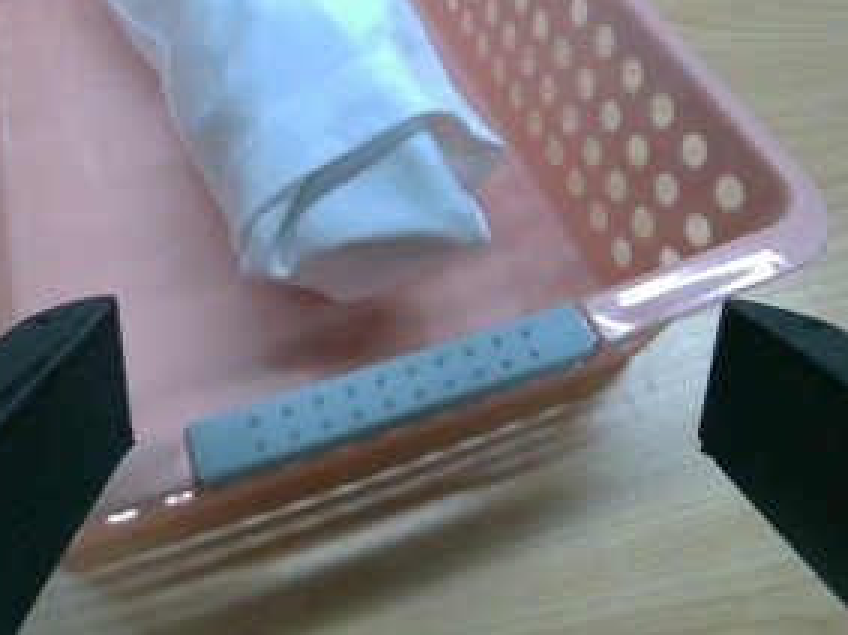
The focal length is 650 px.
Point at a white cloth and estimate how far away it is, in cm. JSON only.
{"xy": [340, 142], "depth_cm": 16.7}
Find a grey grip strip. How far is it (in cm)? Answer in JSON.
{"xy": [304, 423], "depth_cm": 11.6}
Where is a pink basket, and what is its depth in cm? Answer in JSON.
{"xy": [13, 199], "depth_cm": 24.4}
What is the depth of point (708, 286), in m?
0.132
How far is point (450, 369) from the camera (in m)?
0.121
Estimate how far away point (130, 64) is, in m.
0.282
